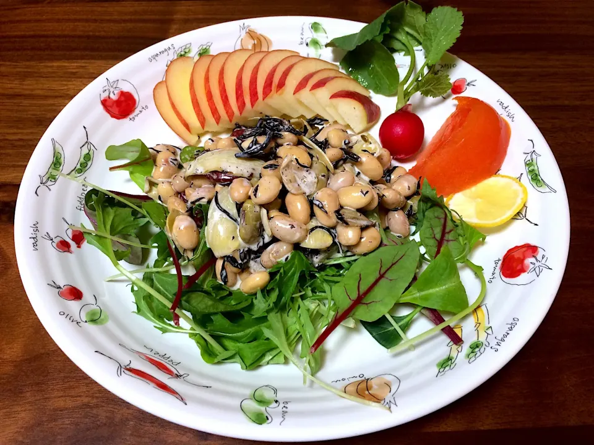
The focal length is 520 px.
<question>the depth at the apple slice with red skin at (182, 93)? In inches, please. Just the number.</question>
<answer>10.3</answer>
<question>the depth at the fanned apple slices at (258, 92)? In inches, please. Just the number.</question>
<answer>9.9</answer>
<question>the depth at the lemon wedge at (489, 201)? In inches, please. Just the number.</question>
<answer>9.2</answer>
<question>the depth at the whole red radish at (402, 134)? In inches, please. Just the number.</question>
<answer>9.8</answer>
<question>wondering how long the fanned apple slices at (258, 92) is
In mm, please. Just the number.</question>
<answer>105</answer>
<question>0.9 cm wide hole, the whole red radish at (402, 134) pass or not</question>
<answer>no</answer>
